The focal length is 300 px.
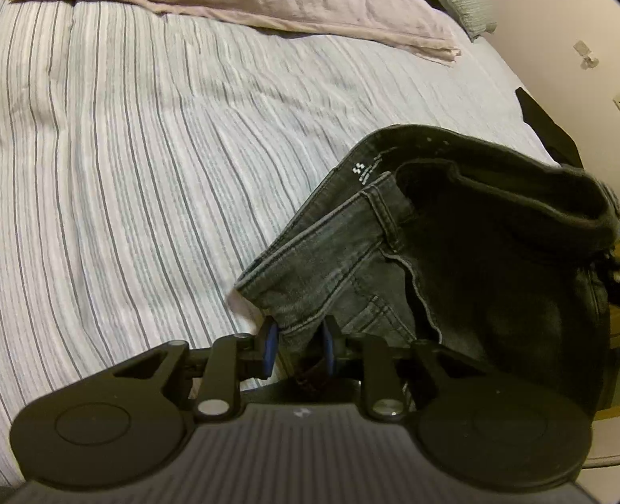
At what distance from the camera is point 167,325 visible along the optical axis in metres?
0.157

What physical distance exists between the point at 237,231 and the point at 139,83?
166mm

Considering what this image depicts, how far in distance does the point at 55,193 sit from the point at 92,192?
0.029 metres

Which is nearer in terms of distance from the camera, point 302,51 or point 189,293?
point 189,293

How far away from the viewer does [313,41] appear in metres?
0.320

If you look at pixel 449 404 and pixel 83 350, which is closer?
pixel 449 404

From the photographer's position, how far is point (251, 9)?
25.9cm

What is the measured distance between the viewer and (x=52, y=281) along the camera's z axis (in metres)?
0.128

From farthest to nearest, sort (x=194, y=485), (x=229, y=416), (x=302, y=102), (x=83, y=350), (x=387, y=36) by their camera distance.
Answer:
1. (x=387, y=36)
2. (x=302, y=102)
3. (x=83, y=350)
4. (x=229, y=416)
5. (x=194, y=485)

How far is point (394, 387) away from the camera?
69 mm

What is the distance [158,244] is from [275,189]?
0.094m

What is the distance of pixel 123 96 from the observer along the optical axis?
183mm

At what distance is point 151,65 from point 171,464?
29.2cm

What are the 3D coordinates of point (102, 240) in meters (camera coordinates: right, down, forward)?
(-0.131, -0.008, 0.154)

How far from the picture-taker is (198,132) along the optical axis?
21.6 centimetres

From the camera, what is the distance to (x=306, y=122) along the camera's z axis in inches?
10.48

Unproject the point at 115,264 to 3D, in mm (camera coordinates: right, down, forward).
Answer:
(-119, 7, 155)

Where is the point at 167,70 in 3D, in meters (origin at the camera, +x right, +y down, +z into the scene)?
(-0.132, -0.170, 0.214)

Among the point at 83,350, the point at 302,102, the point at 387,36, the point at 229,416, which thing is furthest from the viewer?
the point at 387,36

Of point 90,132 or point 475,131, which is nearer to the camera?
point 90,132

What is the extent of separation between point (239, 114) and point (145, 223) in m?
0.135

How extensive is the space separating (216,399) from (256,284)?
0.087m

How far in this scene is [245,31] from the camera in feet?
0.871
